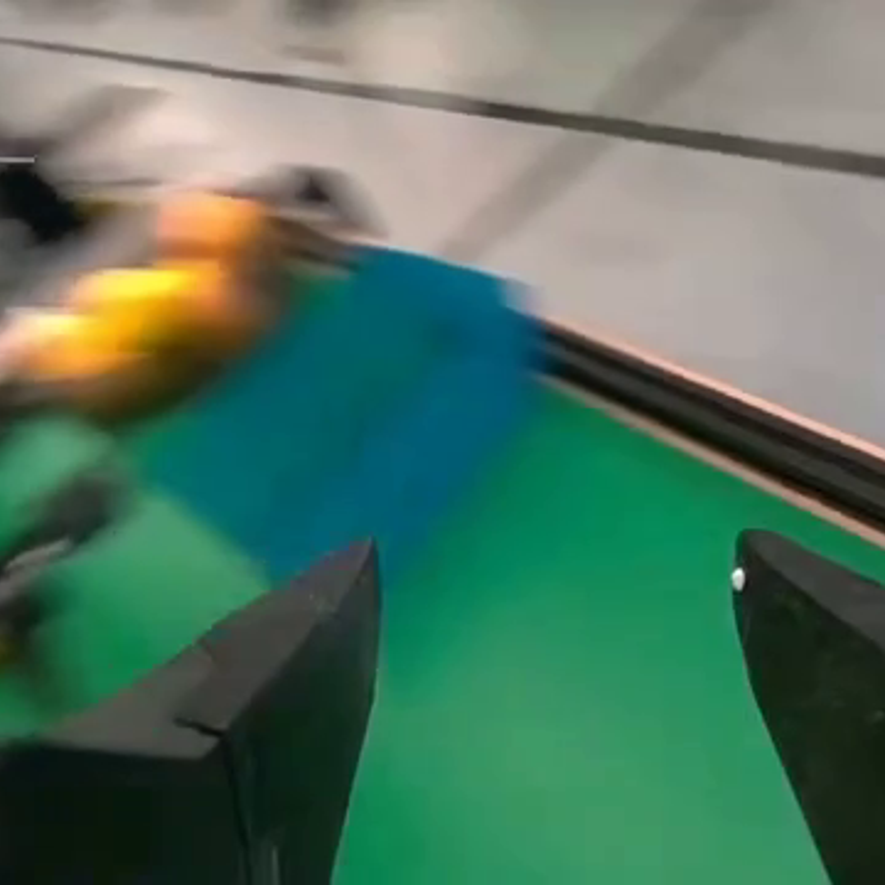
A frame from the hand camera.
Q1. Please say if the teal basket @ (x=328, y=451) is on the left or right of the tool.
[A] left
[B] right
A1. A

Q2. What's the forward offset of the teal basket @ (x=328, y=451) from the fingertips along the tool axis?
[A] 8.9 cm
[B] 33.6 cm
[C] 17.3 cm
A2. B

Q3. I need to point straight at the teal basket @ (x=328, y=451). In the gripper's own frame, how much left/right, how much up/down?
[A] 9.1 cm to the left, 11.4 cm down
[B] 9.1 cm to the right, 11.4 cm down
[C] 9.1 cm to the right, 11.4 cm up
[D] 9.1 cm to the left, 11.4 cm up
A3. A

